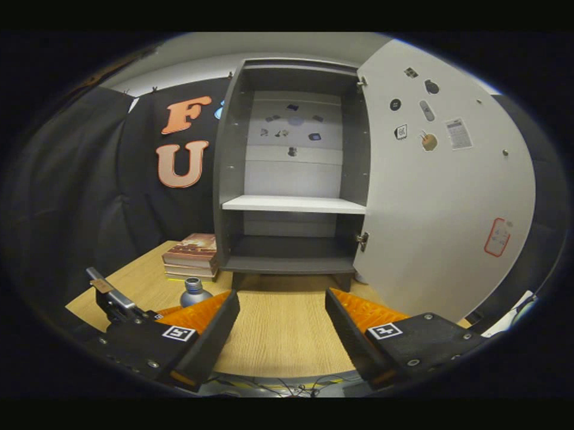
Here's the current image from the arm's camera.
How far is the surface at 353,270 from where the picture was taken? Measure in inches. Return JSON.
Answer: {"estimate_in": 19.9}
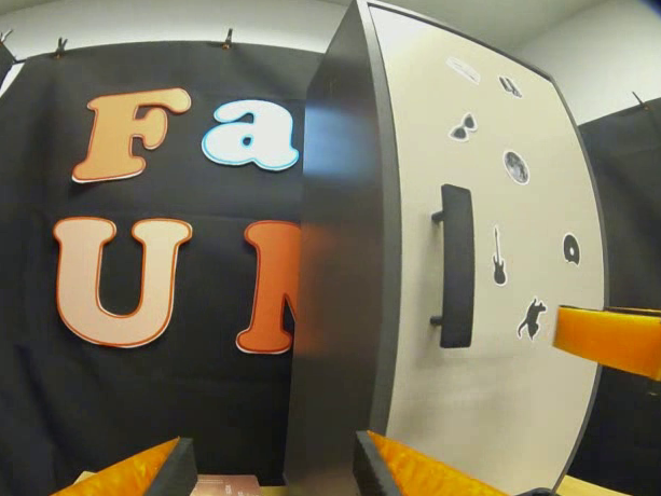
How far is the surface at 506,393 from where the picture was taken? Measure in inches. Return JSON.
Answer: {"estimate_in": 11.8}
